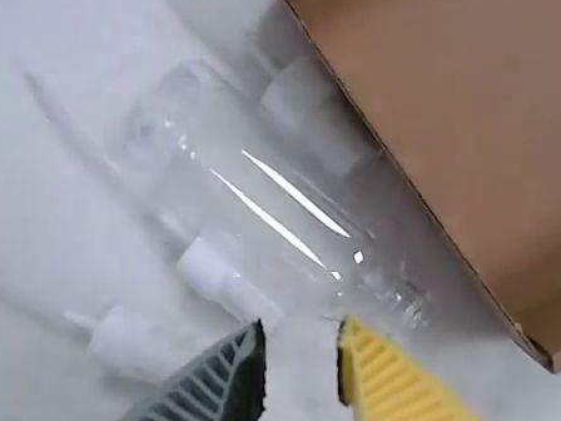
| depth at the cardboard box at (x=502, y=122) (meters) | 0.197 |
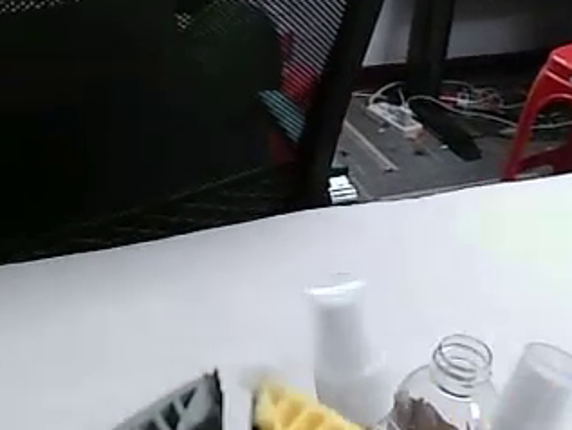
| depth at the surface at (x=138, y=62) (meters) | 0.672 |
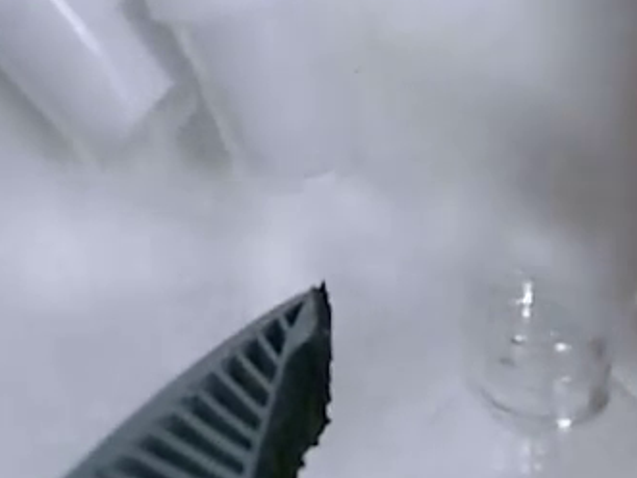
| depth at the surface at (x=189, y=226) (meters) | 0.139 |
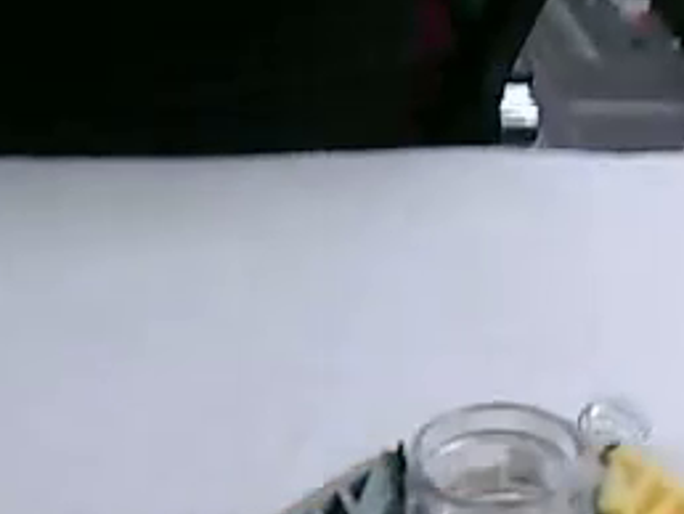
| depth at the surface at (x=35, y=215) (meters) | 0.446 |
